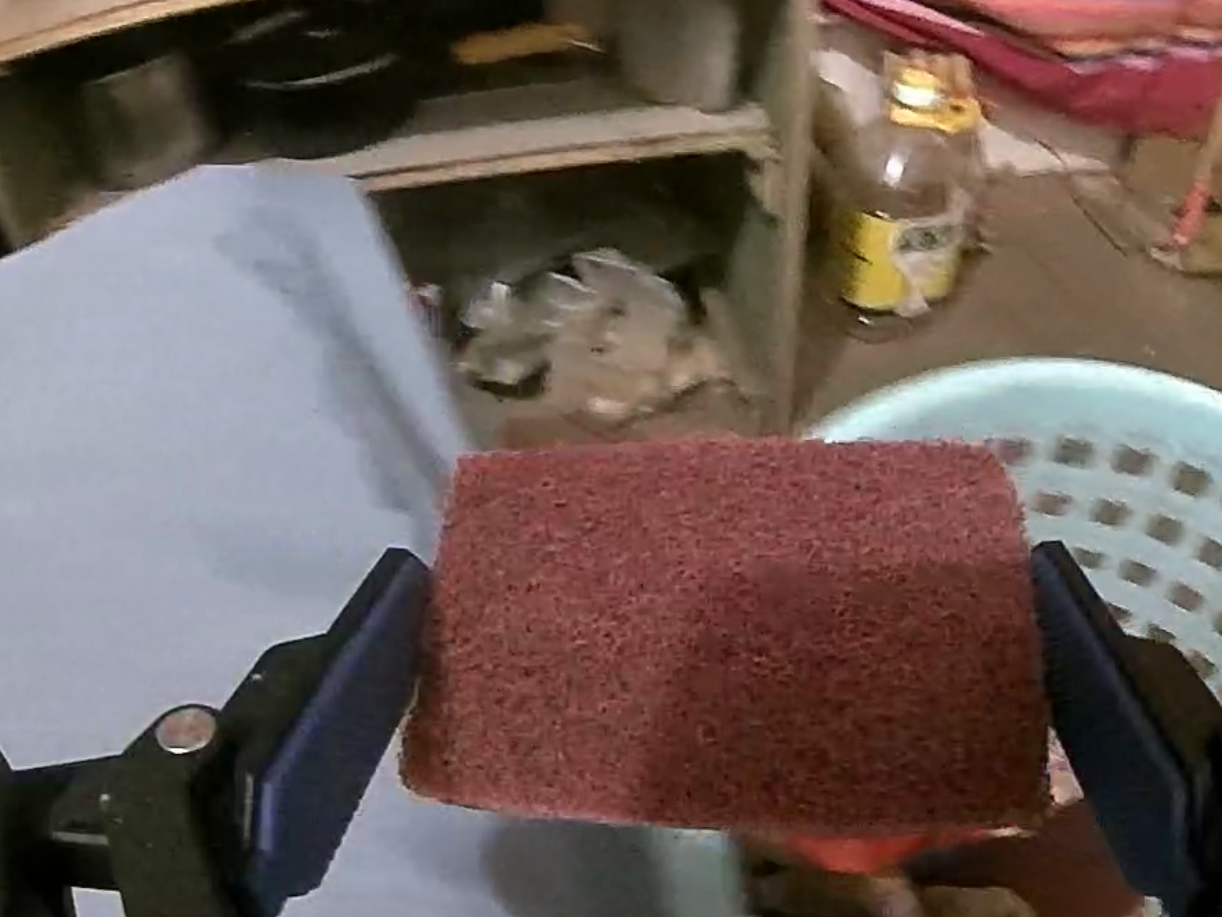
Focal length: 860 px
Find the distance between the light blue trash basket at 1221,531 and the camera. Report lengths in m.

0.261 m

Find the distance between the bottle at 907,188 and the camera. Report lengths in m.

0.981 m

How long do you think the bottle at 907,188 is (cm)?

33.6 cm

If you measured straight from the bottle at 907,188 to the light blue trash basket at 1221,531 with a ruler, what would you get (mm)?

761 mm

